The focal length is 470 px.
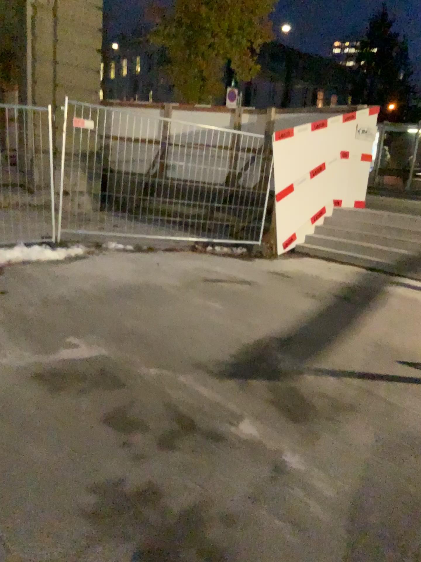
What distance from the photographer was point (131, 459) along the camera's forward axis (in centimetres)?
232

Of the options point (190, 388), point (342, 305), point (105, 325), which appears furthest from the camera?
point (342, 305)

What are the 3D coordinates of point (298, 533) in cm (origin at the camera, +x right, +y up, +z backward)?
(36, -105, -190)

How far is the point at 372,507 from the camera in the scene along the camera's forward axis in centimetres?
209

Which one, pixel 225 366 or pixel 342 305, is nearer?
pixel 225 366

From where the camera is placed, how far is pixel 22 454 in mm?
2307

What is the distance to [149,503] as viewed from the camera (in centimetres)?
204

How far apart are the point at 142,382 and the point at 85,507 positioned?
1.16 meters

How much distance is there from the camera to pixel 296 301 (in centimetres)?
496

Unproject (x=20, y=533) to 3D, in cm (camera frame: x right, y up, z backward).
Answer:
(-74, -101, -183)

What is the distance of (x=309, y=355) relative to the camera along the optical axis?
145 inches

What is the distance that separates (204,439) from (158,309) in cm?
206

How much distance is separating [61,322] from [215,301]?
1519 millimetres

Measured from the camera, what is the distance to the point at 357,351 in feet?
12.6

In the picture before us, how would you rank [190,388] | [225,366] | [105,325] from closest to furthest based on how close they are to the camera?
[190,388] < [225,366] < [105,325]

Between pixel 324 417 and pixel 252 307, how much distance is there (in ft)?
6.39

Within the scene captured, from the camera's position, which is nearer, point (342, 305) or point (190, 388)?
point (190, 388)

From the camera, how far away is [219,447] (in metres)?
2.45

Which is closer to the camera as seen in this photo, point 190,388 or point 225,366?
point 190,388

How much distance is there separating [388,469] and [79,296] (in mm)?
3212

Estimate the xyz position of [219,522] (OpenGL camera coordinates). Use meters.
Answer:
(0.04, -1.02, -1.94)

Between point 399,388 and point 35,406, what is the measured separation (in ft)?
7.75

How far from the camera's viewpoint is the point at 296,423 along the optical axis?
8.91 feet
